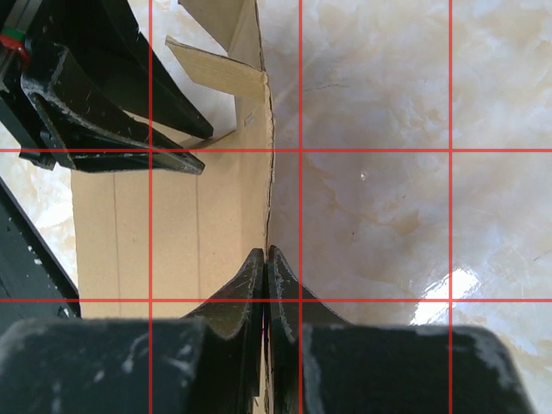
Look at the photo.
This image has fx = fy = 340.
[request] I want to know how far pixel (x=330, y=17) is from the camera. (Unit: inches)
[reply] Approximately 9.7in.
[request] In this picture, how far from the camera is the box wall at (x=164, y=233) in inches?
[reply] It's roughly 11.8in from the lens.
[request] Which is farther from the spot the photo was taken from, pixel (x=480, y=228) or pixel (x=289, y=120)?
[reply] Looks like pixel (x=289, y=120).
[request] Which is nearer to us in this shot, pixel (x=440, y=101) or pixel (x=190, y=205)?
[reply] Pixel (x=440, y=101) is the nearer one.
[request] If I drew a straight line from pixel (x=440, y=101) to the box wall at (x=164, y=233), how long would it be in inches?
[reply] It comes to 9.5in.
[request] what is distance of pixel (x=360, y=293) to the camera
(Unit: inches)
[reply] The camera is 9.7in from pixel (x=360, y=293).
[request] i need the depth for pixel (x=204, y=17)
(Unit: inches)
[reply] Looks like 8.9in.
